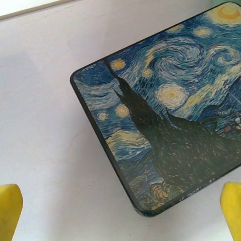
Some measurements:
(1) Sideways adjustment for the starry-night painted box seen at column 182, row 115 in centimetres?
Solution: 6.2 centimeters right
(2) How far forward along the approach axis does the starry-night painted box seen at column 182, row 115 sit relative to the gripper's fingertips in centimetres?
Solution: 10.9 centimeters
